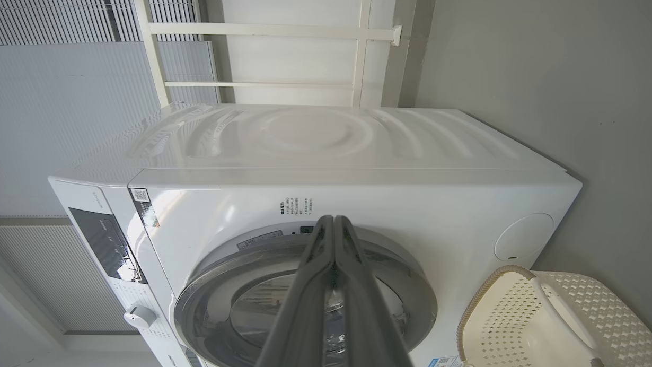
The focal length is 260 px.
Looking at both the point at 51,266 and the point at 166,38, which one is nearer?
the point at 166,38

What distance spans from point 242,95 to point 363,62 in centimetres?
50.8

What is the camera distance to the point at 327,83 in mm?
1076

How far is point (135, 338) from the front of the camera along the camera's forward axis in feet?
4.946

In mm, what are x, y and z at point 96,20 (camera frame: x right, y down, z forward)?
(-784, -556, 832)

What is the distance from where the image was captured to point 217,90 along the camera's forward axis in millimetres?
1014

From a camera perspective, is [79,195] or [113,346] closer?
[79,195]

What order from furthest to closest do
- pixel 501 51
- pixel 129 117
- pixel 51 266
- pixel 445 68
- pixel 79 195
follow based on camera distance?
pixel 51 266, pixel 129 117, pixel 445 68, pixel 501 51, pixel 79 195

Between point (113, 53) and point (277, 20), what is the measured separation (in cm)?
59.9

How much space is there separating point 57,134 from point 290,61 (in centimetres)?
98.5

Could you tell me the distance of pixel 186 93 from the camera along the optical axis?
995mm

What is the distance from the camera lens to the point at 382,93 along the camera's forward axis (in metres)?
1.143

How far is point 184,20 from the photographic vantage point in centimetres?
87.1

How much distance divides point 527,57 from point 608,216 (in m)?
0.343

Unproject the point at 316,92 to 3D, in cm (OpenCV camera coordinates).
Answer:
(-3.9, -38.4, 108.4)

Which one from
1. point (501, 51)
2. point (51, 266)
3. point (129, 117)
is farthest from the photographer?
point (51, 266)

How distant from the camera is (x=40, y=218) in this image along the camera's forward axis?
1.181 meters

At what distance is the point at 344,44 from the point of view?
1.003 m

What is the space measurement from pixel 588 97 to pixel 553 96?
0.066 meters

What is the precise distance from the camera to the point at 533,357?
1.548 ft

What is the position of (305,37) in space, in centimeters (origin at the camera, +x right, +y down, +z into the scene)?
(-8.0, -55.9, 97.3)

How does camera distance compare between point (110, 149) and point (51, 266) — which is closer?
point (110, 149)

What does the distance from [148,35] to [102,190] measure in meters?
0.740
